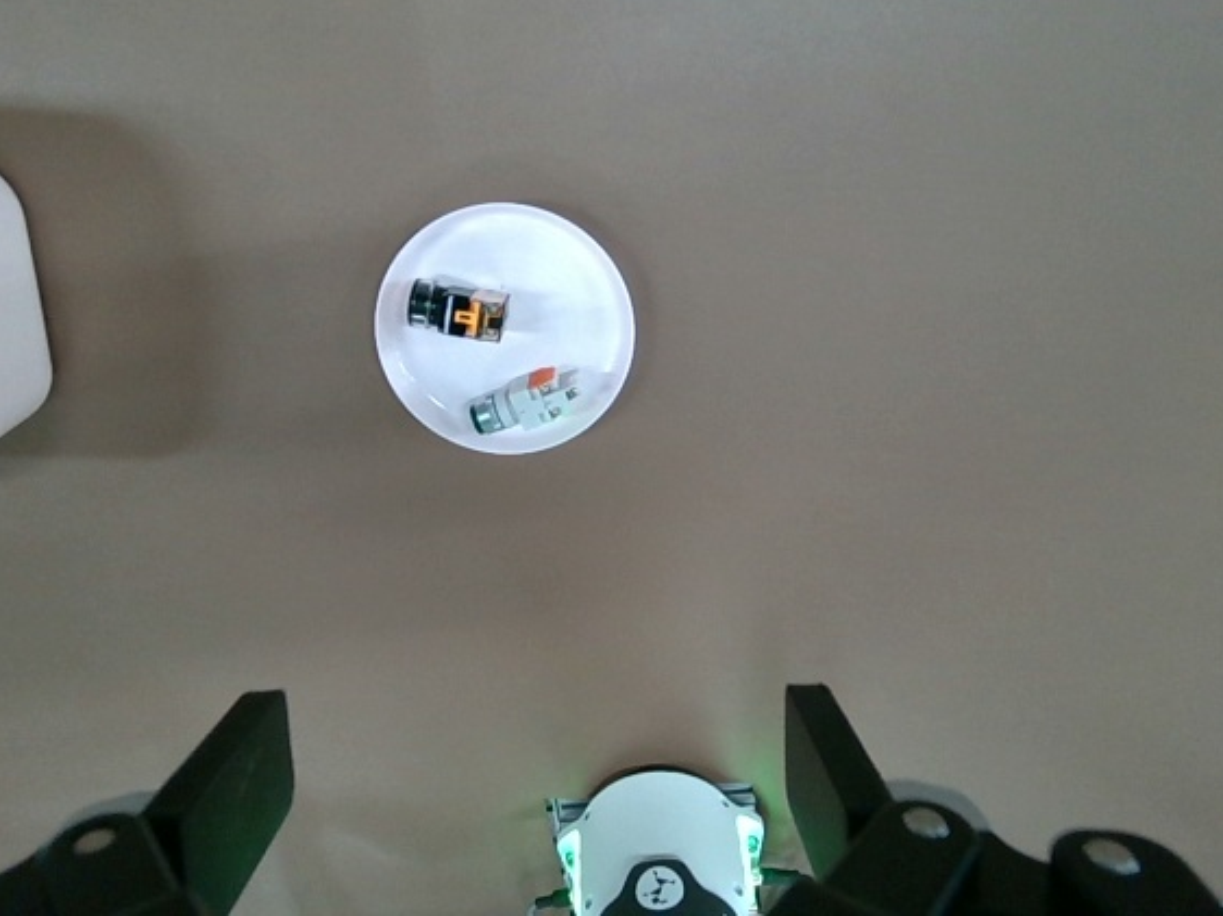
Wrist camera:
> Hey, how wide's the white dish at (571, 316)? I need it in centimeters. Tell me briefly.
Roughly 18.1 cm.
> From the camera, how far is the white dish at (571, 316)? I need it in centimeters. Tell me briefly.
About 60.6 cm.
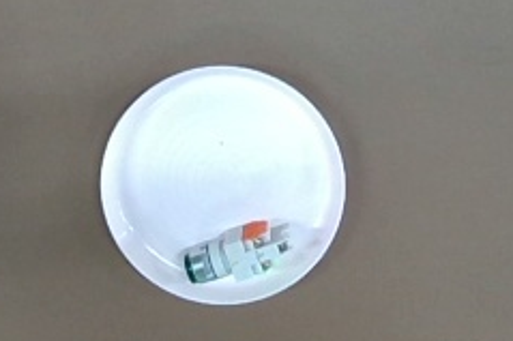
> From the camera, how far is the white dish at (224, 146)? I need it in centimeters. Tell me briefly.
About 63.5 cm.
